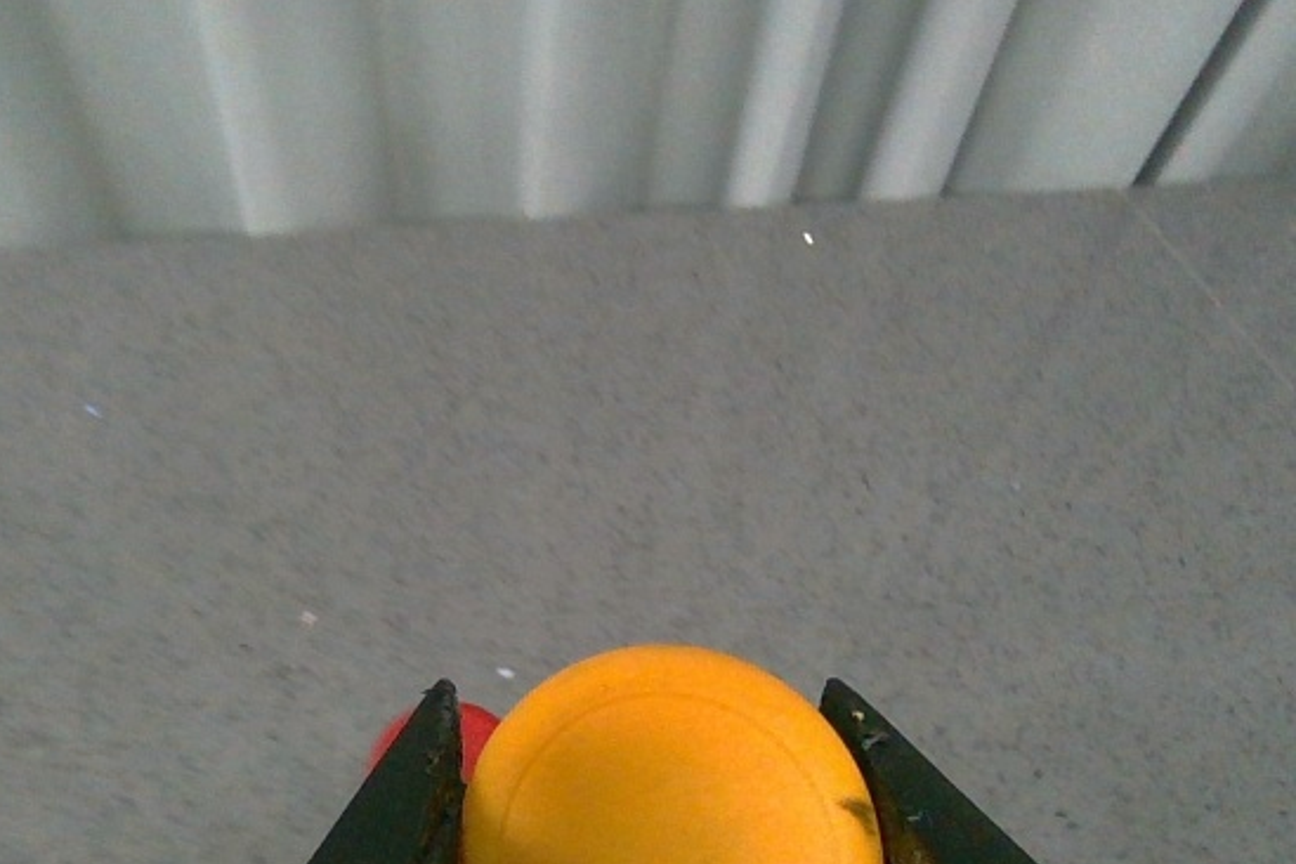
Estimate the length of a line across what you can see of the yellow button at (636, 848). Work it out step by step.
True span: about 3.5 cm
Edges: (463, 848), (879, 848)
Apparent span = 879 - 463 = 416 px
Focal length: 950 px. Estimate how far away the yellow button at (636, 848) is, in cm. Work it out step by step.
Depth = focal length * true span / apparent span = 950 * 3.5 / 416 = 8.0 cm
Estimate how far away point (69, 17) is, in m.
0.416
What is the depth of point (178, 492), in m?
0.379
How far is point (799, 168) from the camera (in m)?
0.509
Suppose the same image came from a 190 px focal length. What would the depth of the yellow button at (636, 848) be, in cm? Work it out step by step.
Depth = focal length * true span / apparent span = 190 * 3.5 / 416 = 1.6 cm
